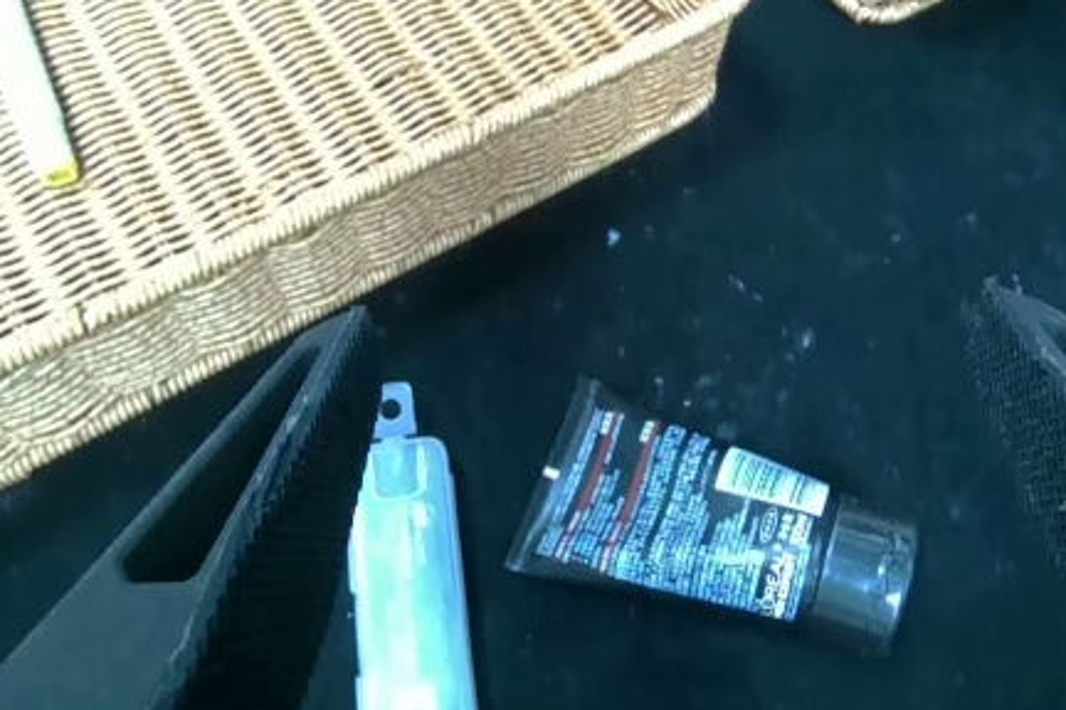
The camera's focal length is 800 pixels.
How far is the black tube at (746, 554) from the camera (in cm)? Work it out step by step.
Real size ~ 12.8 cm
Endpoints: (543, 471), (899, 617)
Size in the image = sqrt((899 - 543)**2 + (617 - 471)**2) = 385 px
Distance from the camera = focal length * real size / size in the image = 800 * 12.8 / 385 = 26.6 cm
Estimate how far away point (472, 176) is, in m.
0.292
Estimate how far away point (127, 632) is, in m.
0.069
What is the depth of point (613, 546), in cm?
26.9
